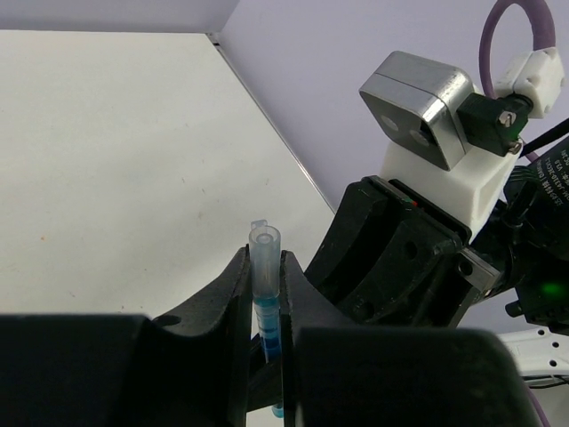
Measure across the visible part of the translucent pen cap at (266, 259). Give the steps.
Real span ≈ 1.2 cm
Edges: (250, 259), (279, 259)
Span in the image = 279 − 250 = 29 px
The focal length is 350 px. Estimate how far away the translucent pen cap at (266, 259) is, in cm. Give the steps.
Depth = focal length × real span ÷ span in the image = 350 × 1.2 ÷ 29 = 14.5 cm
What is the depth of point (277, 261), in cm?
13.4
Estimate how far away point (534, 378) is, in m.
0.67
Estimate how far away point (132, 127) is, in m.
0.54
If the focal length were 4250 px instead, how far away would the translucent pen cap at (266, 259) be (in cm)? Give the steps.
Depth = focal length × real span ÷ span in the image = 4250 × 1.2 ÷ 29 = 175.9 cm
